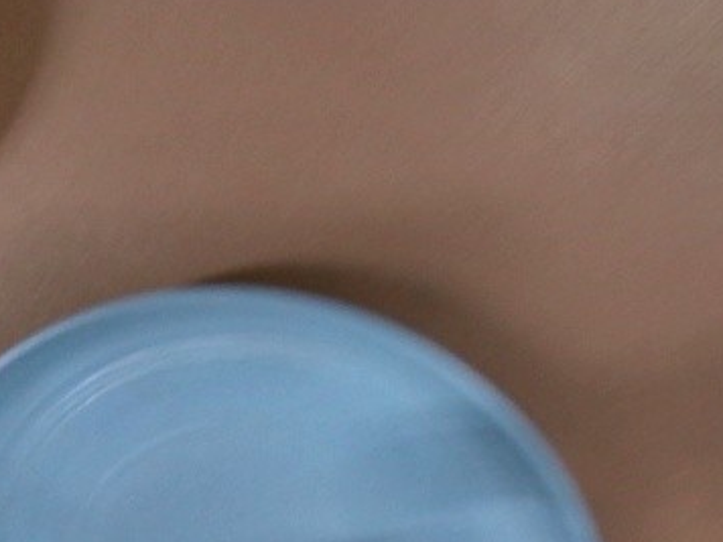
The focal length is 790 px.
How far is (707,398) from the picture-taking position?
0.21 m

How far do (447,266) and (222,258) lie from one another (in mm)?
60

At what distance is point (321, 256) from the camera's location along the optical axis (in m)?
0.21

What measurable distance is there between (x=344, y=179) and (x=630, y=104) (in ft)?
0.24

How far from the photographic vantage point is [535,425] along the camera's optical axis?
207 millimetres

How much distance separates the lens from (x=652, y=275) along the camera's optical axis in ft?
0.67

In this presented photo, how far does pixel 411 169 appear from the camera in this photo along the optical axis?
0.20 metres

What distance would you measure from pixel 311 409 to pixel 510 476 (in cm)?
5.6

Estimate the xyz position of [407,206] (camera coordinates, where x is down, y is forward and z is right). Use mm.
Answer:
(-16, 207, 12)

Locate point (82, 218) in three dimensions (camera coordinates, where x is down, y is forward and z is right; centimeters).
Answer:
(-1.4, 21.5, -7.5)

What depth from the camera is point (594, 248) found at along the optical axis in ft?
0.67

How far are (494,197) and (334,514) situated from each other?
0.10m

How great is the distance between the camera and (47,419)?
0.697 ft

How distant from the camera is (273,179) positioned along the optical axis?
20.9 centimetres

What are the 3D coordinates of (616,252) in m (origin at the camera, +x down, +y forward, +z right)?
(-0.005, 0.203, 0.066)

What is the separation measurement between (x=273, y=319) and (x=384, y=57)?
0.07m

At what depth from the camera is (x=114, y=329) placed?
0.666ft

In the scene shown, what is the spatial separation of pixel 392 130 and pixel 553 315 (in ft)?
0.21
